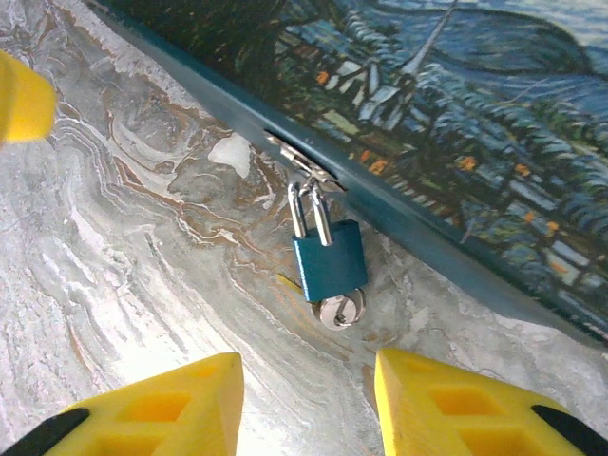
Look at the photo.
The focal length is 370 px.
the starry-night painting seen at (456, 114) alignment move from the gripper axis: right: 1.2 in and up: 2.4 in
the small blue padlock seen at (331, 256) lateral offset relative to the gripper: right: 0.3 in
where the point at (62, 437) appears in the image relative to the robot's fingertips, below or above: below
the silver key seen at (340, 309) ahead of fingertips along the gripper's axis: 1.9 in
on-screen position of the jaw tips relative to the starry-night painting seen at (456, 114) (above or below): below
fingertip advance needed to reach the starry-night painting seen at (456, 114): 0.3 in
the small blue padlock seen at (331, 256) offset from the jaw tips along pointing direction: 1.8 in
